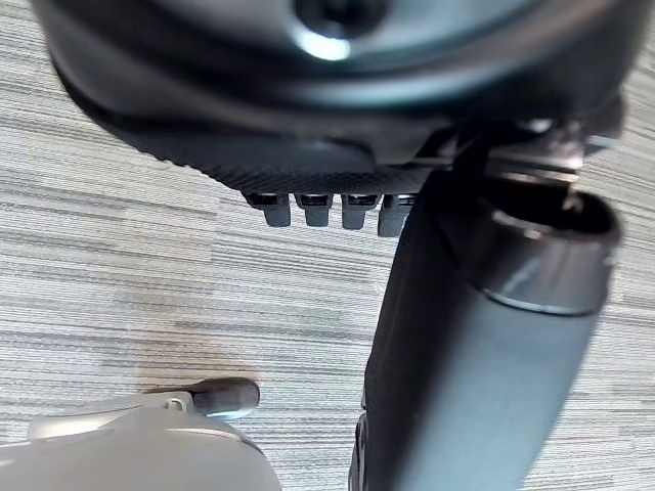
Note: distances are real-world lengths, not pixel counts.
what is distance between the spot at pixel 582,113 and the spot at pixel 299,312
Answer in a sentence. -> The estimated distance from the spot at pixel 299,312 to the spot at pixel 582,113 is 55.6 cm.
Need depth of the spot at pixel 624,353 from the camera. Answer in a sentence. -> Judging by eye, the spot at pixel 624,353 is 81.9 cm from the camera.
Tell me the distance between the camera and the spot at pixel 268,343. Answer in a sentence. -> The spot at pixel 268,343 lies at roughly 55.0 cm from the camera.
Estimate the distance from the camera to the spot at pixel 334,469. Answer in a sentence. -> Judging by eye, the spot at pixel 334,469 is 55.1 cm from the camera.
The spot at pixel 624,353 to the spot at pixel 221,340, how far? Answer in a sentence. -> The real-world distance between the spot at pixel 624,353 and the spot at pixel 221,340 is approximately 102.2 cm.
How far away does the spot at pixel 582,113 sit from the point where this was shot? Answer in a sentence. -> The spot at pixel 582,113 appears at a camera distance of 4.0 cm.
